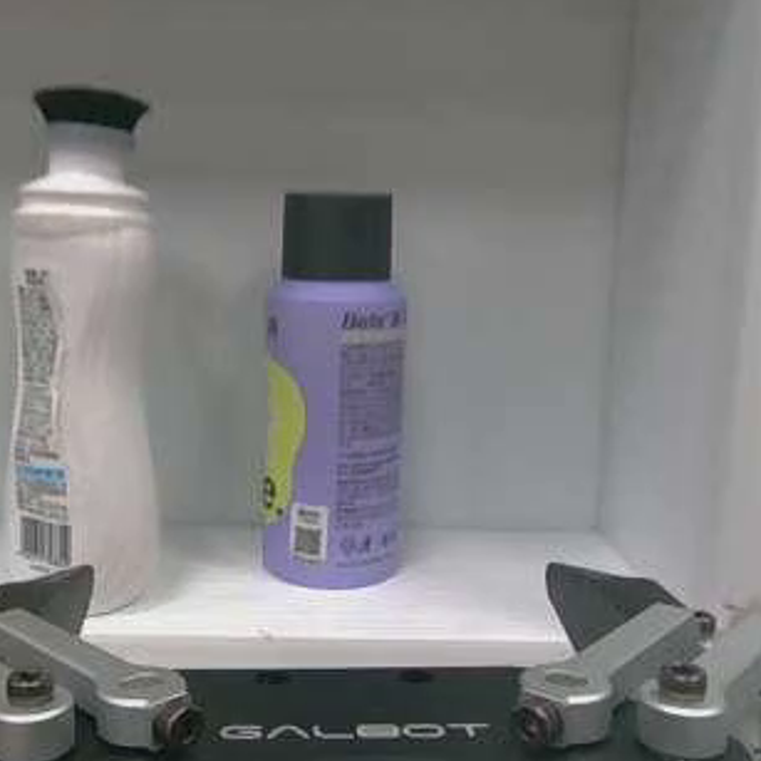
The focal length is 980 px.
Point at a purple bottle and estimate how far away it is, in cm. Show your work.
Pixel: (333, 390)
Opposite edges: (331, 588), (336, 194)
Size in the image = √((336 − 331)² + (588 − 194)²) = 394 px
Real size ≈ 12.0 cm
Depth = focal length × real size ÷ size in the image = 980 × 12.0 ÷ 394 = 29.8 cm
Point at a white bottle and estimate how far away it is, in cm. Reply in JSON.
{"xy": [83, 400], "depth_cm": 26.9}
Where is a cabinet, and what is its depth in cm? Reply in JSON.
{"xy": [221, 606], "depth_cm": 28.9}
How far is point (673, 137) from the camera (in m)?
0.292
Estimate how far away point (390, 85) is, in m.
0.334
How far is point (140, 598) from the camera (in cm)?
28.6
